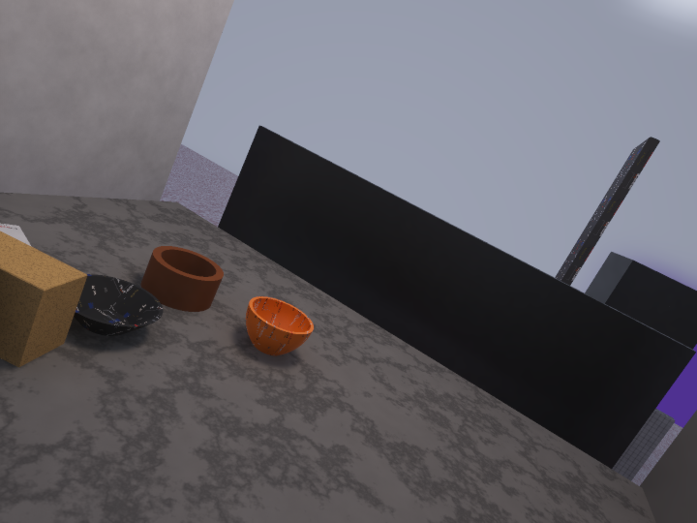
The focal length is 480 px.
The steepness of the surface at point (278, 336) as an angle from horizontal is 81 deg.
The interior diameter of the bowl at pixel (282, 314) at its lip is 0.083 metres.
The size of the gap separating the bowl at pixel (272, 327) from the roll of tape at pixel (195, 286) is 0.054 metres.
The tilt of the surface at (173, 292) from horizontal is 90 deg.
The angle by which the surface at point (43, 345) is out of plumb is 0 deg.
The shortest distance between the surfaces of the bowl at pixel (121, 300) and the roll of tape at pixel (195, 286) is 0.044 metres.
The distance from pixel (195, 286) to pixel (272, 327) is 0.121 metres.
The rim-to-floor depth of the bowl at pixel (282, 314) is 0.048 metres.
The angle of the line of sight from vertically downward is 76 deg.
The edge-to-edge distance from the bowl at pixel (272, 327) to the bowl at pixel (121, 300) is 0.105 metres.
